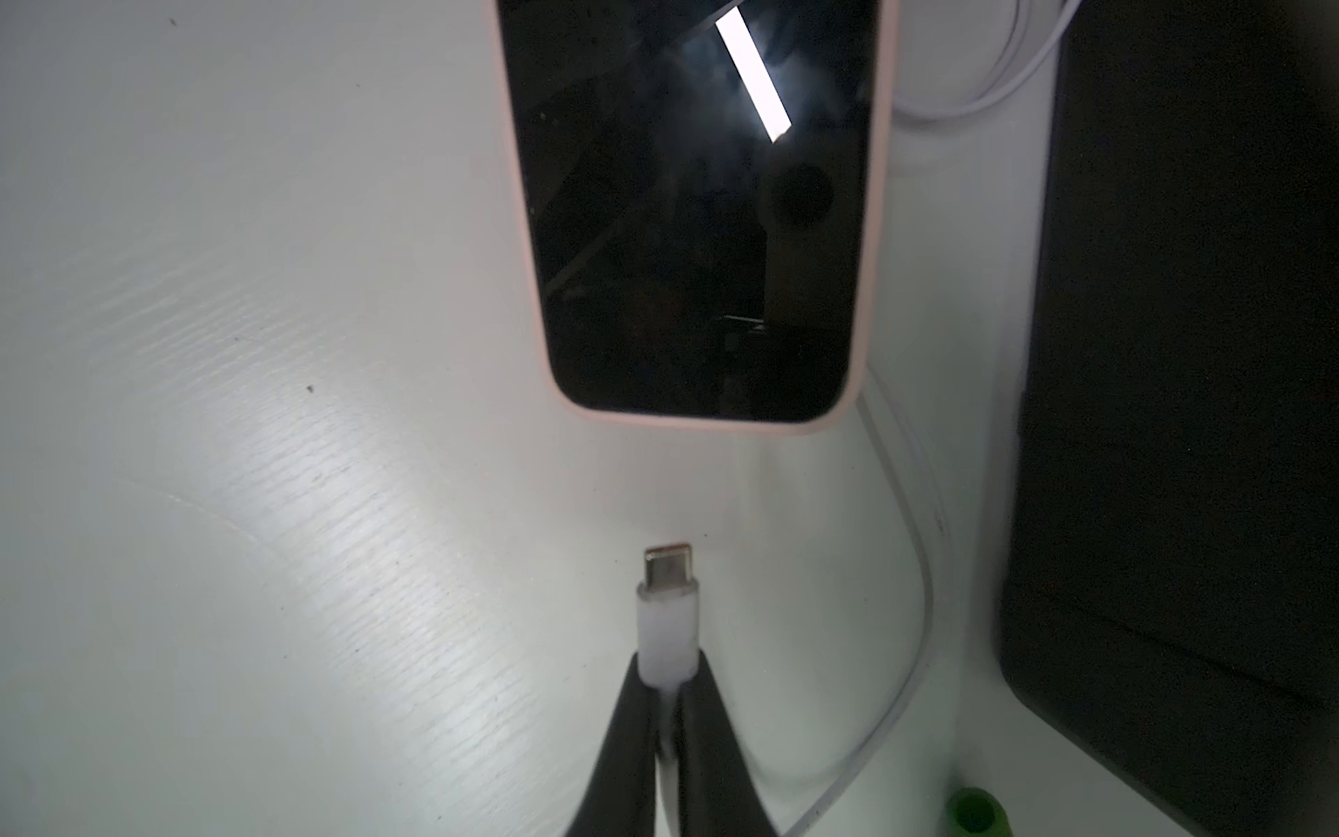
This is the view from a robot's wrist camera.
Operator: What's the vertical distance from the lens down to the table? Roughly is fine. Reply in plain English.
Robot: It's 6 in up.
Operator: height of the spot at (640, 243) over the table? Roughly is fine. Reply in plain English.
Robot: It's 3 in up.
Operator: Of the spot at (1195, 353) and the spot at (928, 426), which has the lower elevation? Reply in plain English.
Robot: The spot at (928, 426) is lower.
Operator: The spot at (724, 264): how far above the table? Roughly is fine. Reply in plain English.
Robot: Its height is 3 in.
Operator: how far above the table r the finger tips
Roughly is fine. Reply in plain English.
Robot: I'd estimate 3 in.
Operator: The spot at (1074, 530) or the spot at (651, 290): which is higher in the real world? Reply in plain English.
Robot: It's the spot at (651, 290).
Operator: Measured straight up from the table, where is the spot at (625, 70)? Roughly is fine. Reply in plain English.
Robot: Its height is 3 in.
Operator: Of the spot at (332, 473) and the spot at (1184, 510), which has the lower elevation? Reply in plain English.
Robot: It's the spot at (332, 473).
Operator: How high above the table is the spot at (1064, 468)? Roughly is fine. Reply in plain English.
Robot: Its height is 1 in.
